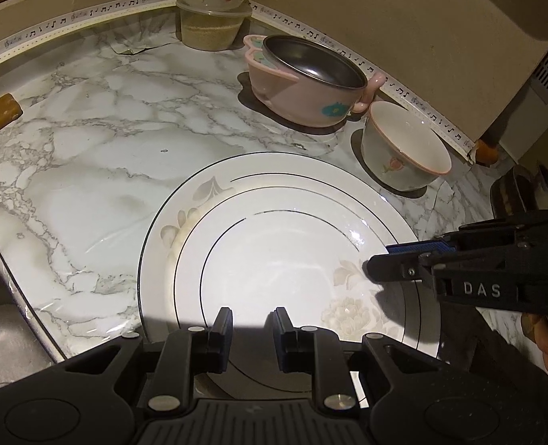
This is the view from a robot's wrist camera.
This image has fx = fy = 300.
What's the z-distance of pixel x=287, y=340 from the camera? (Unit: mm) Around 108 mm
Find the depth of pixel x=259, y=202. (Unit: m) Around 0.210 m
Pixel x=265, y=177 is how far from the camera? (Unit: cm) Around 21.8 cm
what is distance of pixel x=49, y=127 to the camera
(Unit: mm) Around 230 mm
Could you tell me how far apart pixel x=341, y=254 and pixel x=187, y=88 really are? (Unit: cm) Around 25.5 cm
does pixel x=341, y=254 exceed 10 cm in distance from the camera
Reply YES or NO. YES
